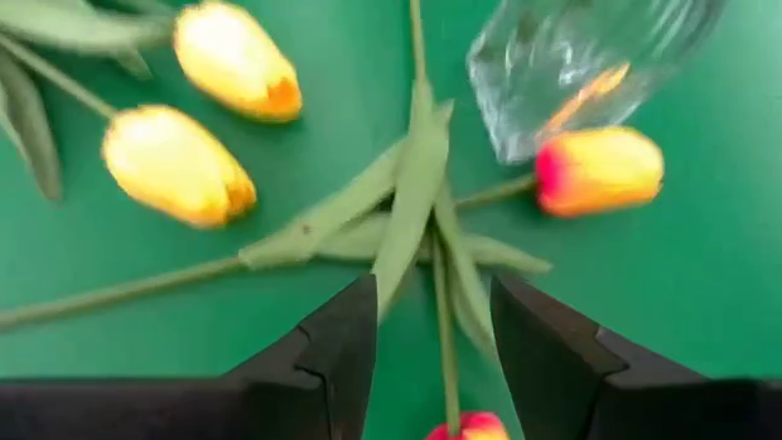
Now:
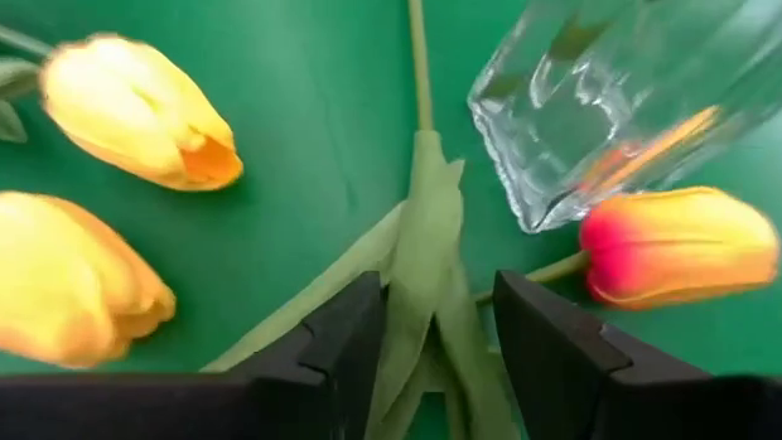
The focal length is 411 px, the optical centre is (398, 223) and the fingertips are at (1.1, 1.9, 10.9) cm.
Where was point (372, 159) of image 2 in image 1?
[386, 102]
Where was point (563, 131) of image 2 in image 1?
[530, 82]
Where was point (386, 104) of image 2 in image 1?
[396, 62]
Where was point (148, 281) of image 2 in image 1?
[242, 178]
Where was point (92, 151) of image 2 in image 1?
[202, 88]
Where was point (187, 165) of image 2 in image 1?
[270, 99]
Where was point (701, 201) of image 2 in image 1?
[615, 137]
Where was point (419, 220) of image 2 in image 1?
[417, 146]
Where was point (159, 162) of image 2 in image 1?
[253, 95]
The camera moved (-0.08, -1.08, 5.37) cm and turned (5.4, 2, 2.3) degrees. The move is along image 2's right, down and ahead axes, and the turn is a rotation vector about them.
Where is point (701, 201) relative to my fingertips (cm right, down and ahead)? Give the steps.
In image 1: (615, 137)
Lens distortion: small
With the camera's turn undone = (615, 137) rotated by (-5.4, -2, -2.3) degrees = (591, 170)
Disparity in x = 591 - 701 = -110 px
Pixels from centre = 591 - 398 = 193 px
Depth = (focal length × move right - pixels from centre × move ahead) / disparity = (411 × (-0.08) - 193 × 5.37) / (-110) = (-32.88 - 1036.41) / (-110) = -1069.29 / (-110) = 9.7 cm
Right of the camera = (x - centre x) × depth / focal length = (701 - 398) × 9.7 / 411 = 7.2 cm
Down from the camera = (y - centre y) × depth / focal length = (201 - 223) × 9.7 / 411 = -0.5 cm
Offset = (right, down, depth) - fingertips = (7.2, -0.5, 9.7) - (1.1, 1.9, 10.9) = (6.1, -2.4, -1.2) cm
Would the fingertips close on that exact spot? no
